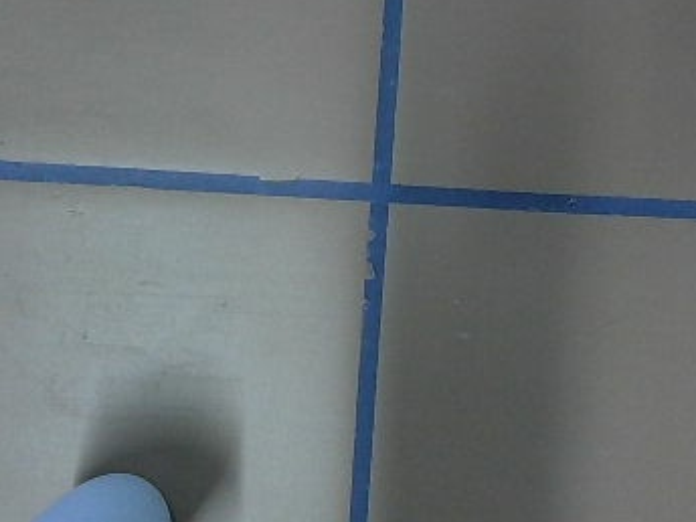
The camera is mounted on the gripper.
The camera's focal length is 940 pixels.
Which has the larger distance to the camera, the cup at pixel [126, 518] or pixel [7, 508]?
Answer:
pixel [7, 508]
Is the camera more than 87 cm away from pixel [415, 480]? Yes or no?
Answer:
no
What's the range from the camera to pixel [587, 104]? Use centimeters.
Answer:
roughly 48.6 cm
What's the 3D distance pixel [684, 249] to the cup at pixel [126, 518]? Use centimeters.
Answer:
roughly 31.4 cm
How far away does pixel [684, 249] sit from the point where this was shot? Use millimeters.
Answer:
roughly 497 mm
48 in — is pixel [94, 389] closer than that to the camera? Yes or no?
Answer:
yes
